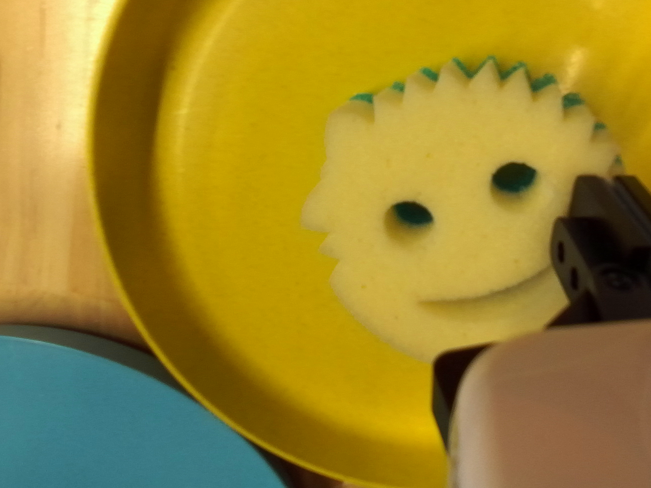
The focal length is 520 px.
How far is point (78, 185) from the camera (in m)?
0.20
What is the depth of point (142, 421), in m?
0.24
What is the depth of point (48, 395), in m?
0.23
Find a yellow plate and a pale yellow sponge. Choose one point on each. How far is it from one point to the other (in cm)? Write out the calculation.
Yellow plate: pixel (245, 353), depth ≈ 22.5 cm
Pale yellow sponge: pixel (460, 226), depth ≈ 16.1 cm
Offset across the image ≈ 10.2 cm
Depth offset = 22.5 − 16.1 = 6.4 cm
Straight-line distance = √(offset across the image² + depth offset²) = √(10.2² + 6.4²) = 12.0 cm
